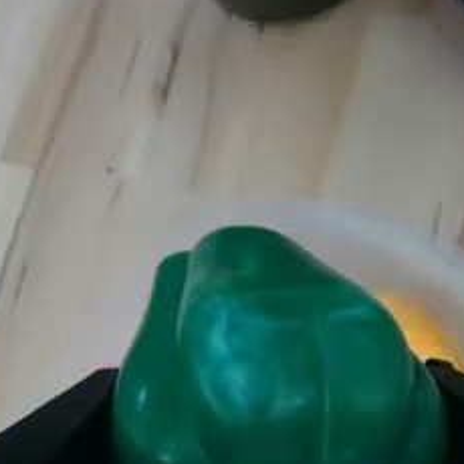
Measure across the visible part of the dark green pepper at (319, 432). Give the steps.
Physical span ≈ 4.4 cm
Opposite edges: (111, 429), (446, 434)
Span in pixels = √((446 − 111)² + (434 − 429)²) = 335 px
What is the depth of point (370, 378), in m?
0.079
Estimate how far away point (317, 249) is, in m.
0.246
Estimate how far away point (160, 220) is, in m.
0.273
